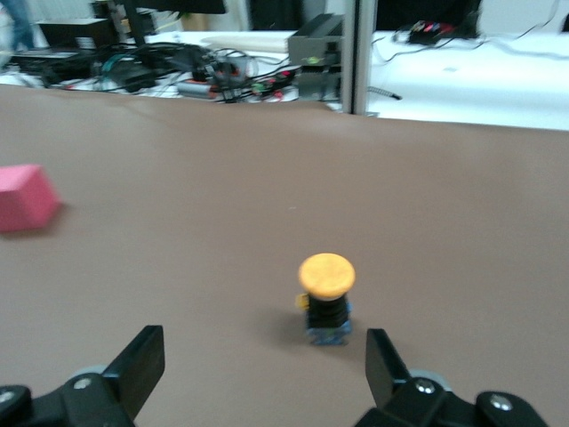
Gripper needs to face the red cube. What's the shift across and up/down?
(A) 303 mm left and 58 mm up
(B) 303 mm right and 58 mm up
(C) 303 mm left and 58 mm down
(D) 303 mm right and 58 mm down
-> A
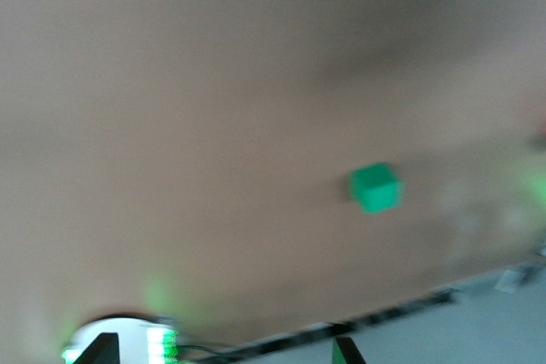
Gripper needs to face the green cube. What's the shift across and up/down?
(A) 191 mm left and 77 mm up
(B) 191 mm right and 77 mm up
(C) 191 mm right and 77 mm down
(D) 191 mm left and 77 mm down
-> B
